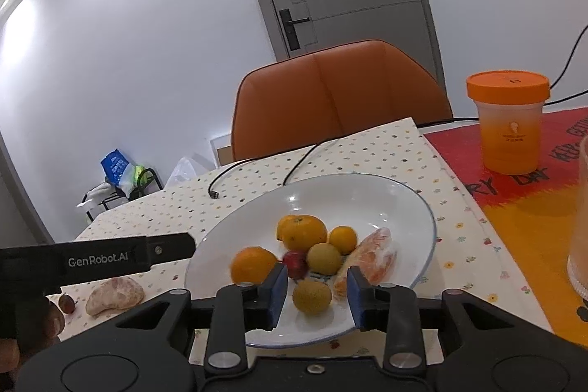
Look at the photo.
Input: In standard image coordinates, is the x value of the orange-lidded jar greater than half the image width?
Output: yes
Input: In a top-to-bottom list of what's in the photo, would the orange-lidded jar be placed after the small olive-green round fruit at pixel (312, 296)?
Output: no
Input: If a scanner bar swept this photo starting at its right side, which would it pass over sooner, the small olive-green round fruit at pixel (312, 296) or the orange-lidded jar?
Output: the orange-lidded jar
